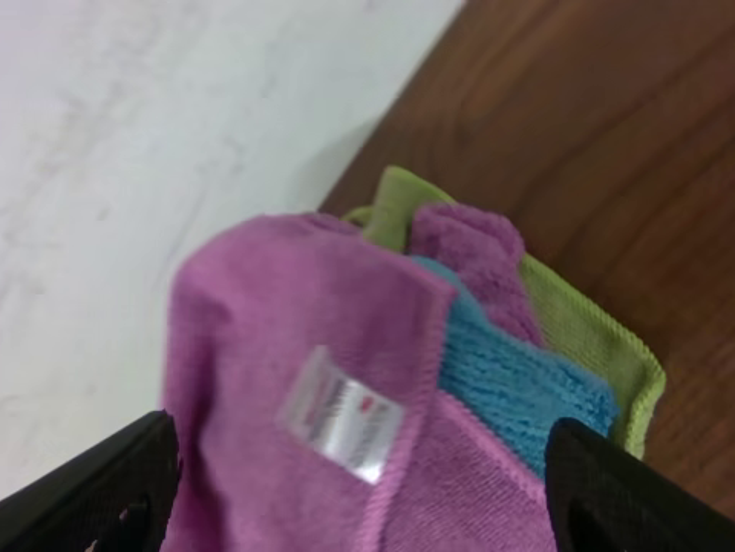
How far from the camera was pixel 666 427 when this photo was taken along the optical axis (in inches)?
6.41

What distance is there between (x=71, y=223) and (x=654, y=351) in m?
0.29

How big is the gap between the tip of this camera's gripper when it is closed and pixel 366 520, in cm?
4.9

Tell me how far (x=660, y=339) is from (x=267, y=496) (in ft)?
0.46

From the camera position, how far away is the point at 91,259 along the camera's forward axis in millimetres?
293

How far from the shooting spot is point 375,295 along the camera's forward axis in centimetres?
14.4

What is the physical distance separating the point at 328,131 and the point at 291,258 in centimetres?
17.2

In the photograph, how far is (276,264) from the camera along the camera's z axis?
6.54 inches

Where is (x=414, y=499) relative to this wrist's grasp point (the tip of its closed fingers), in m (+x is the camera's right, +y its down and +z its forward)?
(0.015, 0.026, 0.040)

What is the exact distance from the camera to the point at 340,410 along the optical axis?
137 millimetres

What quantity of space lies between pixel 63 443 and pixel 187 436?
0.26 metres

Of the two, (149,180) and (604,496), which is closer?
(604,496)

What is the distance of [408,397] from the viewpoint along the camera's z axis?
0.435ft

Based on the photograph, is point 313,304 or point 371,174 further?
point 371,174

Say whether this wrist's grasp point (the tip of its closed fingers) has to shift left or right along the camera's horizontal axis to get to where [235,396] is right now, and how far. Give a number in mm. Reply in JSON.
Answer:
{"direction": "left", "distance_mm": 45}

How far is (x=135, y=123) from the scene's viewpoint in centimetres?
25.7

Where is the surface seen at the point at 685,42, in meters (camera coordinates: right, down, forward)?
(0.118, -0.087, 0.184)

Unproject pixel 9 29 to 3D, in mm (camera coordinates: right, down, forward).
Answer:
(-153, -105, 208)

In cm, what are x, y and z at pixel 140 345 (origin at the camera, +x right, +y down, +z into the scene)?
(-16.2, 5.0, 35.1)

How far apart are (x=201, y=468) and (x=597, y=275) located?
0.17 metres

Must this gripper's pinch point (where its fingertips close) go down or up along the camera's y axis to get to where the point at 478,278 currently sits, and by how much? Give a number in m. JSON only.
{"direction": "up", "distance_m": 0.034}

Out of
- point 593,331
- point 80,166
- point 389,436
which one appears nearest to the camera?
point 389,436

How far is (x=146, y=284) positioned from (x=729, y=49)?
32.1cm

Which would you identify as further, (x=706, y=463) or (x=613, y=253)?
(x=613, y=253)

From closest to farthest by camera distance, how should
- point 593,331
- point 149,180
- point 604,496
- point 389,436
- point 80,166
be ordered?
point 604,496 < point 389,436 < point 593,331 < point 80,166 < point 149,180

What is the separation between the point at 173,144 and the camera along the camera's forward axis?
0.898 feet

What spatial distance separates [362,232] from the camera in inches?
9.78
